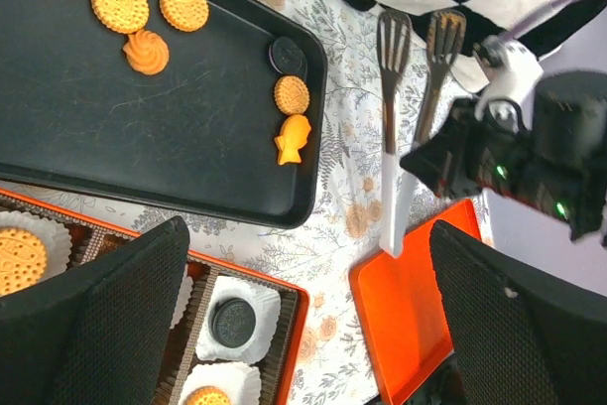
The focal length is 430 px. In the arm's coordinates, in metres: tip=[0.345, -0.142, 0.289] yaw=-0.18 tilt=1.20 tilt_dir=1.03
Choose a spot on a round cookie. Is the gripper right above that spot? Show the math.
Round cookie: pixel (183, 7)
Going straight down, the gripper lands at: (105, 237)
Gap right in the picture ≈ 0.059 m
Gap up in the picture ≈ 0.227 m
Picture right, in the arm's axes = (cos(yaw), sin(yaw)) = (cos(-0.18), sin(-0.18)) = (0.984, -0.179)
Picture up, in the arm's axes = (-sin(yaw), cos(yaw)) = (0.179, 0.984)
Move = gap right * picture right + gap up * picture up = 0.059 * (0.984, -0.179) + 0.227 * (0.179, 0.984) = (0.099, 0.213) m
Goal = tip + move = (0.345, -0.142) + (0.099, 0.213) = (0.444, 0.071) m
Length of the move = sqrt(0.099^2 + 0.213^2) = 0.235 m
Lined up (within 0.02 m)? 0.235 >= 0.02, so no
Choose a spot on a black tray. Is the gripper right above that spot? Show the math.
Black tray: pixel (47, 116)
Going straight down, the gripper lands at: (105, 237)
Gap right in the picture ≈ -0.041 m
Gap up in the picture ≈ 0.096 m
Picture right, in the arm's axes = (cos(yaw), sin(yaw)) = (cos(-0.18), sin(-0.18)) = (0.984, -0.179)
Picture up, in the arm's axes = (-sin(yaw), cos(yaw)) = (0.179, 0.984)
Move = gap right * picture right + gap up * picture up = -0.041 * (0.984, -0.179) + 0.096 * (0.179, 0.984) = (-0.023, 0.102) m
Goal = tip + move = (0.345, -0.142) + (-0.023, 0.102) = (0.322, -0.040) m
Length of the move = sqrt((-0.023)^2 + 0.102^2) = 0.105 m
Lined up (within 0.02 m)? 0.105 >= 0.02, so no
